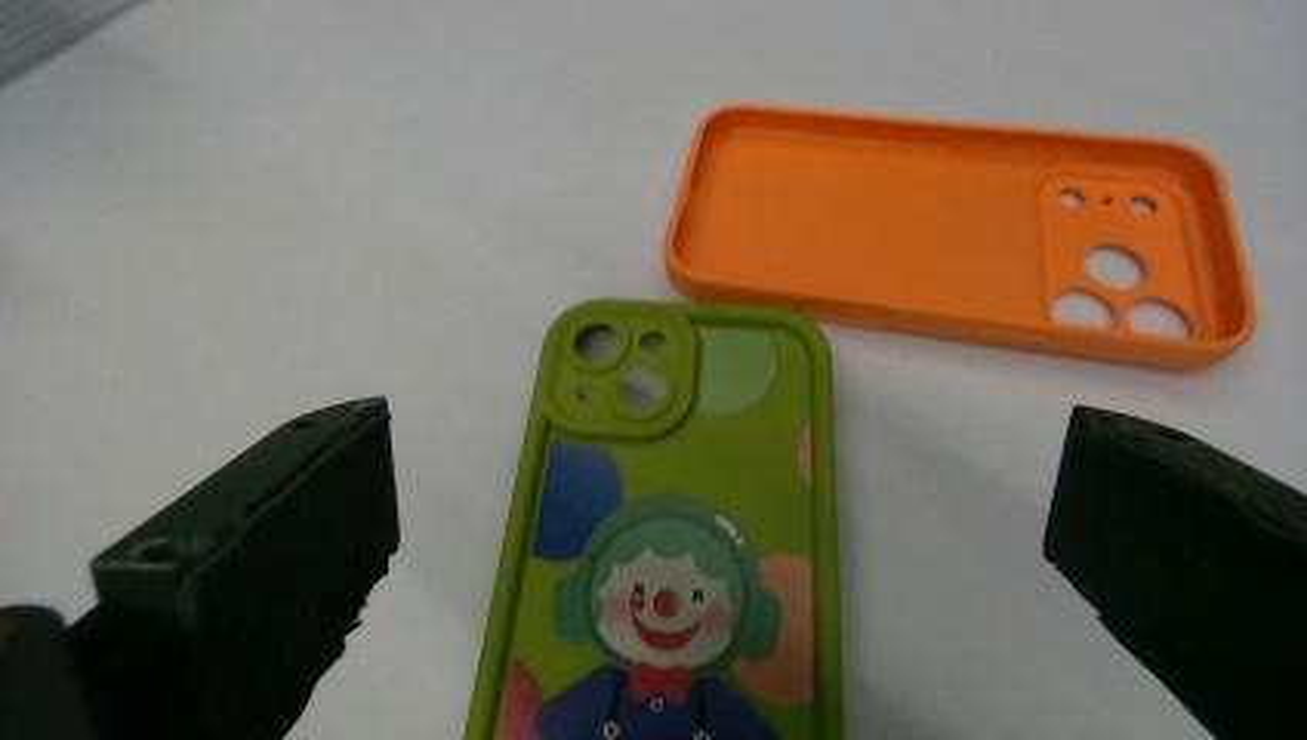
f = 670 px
The orange phone case at pixel column 957, row 232 sits 199 mm from the camera.
Measured end to end, the orange phone case at pixel column 957, row 232 is approximately 156 mm.
The estimated depth of the green phone case at pixel column 679, row 510 from the camera is 155 mm.
